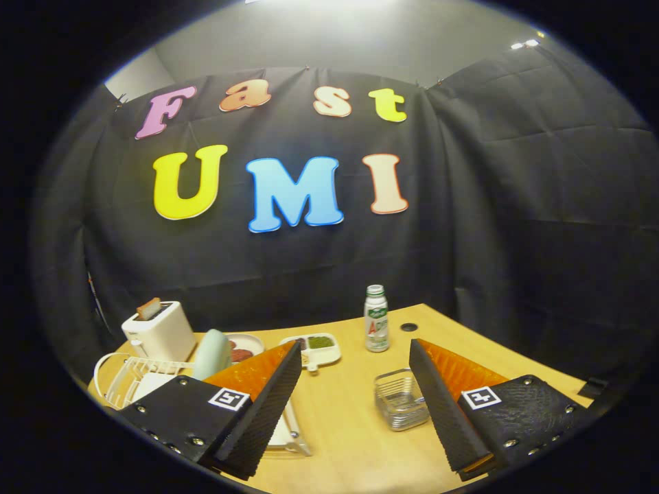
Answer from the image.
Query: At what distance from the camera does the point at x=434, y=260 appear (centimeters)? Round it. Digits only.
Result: 93
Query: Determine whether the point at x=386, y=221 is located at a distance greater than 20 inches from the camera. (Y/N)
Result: Y
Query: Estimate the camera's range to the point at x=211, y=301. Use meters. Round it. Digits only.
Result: 0.73
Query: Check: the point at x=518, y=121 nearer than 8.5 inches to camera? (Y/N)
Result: N
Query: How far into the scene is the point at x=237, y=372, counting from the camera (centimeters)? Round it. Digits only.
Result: 10
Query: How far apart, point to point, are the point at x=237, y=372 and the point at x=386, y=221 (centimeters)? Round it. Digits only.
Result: 86
